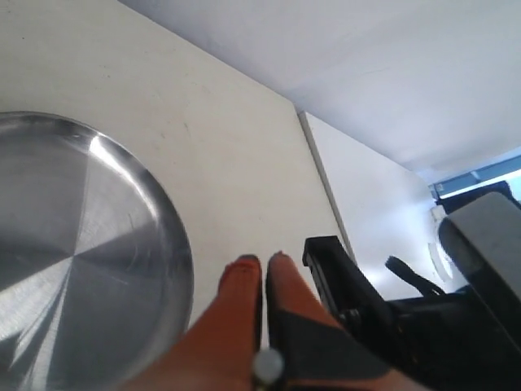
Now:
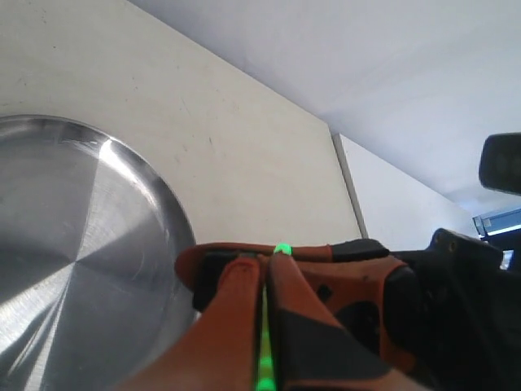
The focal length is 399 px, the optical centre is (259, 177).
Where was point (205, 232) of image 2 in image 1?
[190, 218]
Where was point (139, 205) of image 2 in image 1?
[129, 197]
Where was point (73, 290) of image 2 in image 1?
[74, 283]
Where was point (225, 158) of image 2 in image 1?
[202, 143]
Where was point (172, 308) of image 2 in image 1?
[168, 292]
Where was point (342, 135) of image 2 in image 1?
[307, 113]
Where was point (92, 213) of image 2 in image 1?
[83, 207]
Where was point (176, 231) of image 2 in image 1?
[164, 219]
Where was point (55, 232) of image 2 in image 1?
[50, 229]
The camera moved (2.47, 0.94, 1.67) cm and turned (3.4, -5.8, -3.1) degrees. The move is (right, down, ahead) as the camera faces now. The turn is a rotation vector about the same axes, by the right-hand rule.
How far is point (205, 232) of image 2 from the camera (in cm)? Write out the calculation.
Match in image 1: (190, 218)
Lens distortion: small
With the camera's turn undone = (190, 218) rotated by (-3.4, 5.8, 3.1) degrees = (228, 239)
Disparity in x = 228 - 205 = 23 px
Pixels from centre = 228 - 259 = -31 px
Depth = (focal length * move right - pixels from centre * move ahead) / disparity = (399 * 2.47 - (-31) * 1.67) / 23 = (985.53 - (-51.77)) / 23 = 1037.3 / 23 = 45.1 cm
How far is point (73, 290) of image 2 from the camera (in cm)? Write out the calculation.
Match in image 1: (74, 283)
Lens distortion: small
With the camera's turn undone = (74, 283) rotated by (-3.4, 5.8, 3.1) degrees = (113, 295)
Disparity in x = 113 - 73 = 40 px
Pixels from centre = 113 - 259 = -146 px
Depth = (focal length * move right - pixels from centre * move ahead) / disparity = (399 * 2.47 - (-146) * 1.67) / 40 = (985.53 - (-243.82)) / 40 = 1229.35 / 40 = 30.7 cm
